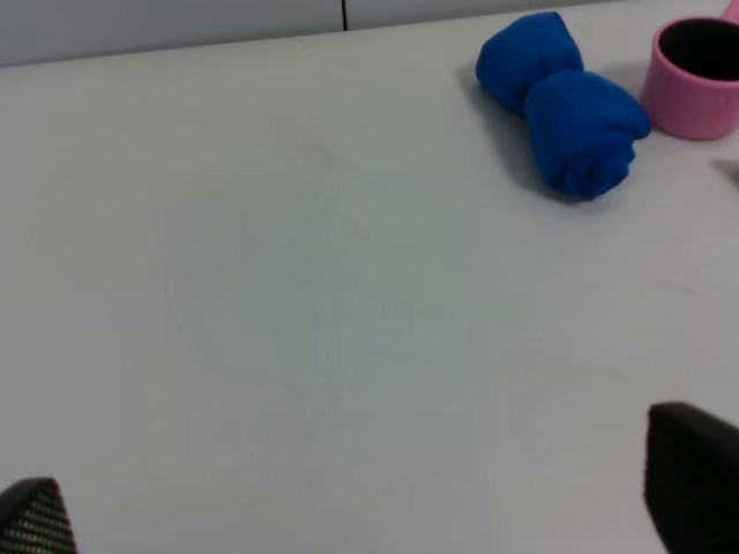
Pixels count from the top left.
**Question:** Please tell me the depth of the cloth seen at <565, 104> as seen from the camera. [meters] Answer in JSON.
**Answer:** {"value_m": 0.473}

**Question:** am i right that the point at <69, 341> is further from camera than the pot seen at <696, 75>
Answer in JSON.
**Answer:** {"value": false}

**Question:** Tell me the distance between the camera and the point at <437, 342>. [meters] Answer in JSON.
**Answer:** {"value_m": 0.423}

